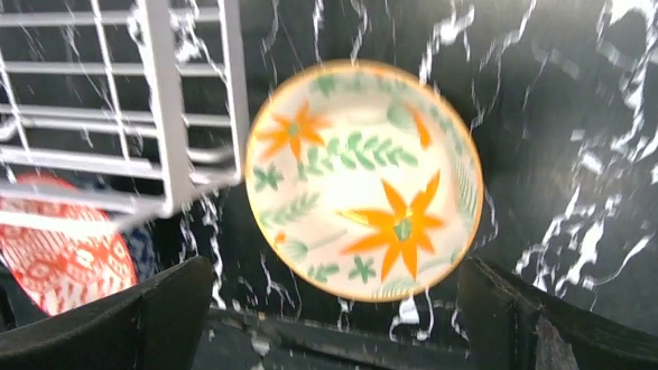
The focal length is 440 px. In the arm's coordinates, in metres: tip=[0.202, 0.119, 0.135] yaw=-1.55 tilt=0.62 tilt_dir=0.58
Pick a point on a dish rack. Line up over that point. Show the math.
Dish rack: at (183, 170)
Going straight down, the gripper lands at: (411, 176)
Error right in the image ≈ -0.077 m
Error up in the image ≈ 0.020 m
Image right, in the arm's axes = (cos(yaw), sin(yaw)) = (cos(-1.55), sin(-1.55)) = (0.021, -1.000)
Image up, in the arm's axes = (-sin(yaw), cos(yaw)) = (1.000, 0.021)
Move = error right · image right + error up · image up = -0.077 · (0.021, -1.000) + 0.020 · (1.000, 0.021) = (0.018, 0.077) m
New position = tip + move = (0.202, 0.119) + (0.018, 0.077) = (0.220, 0.196) m
Distance to move = √(0.018² + 0.077²) = 0.079 m
Lined up to begin with (within 0.02 m)? 0.079 ≥ 0.02, so no
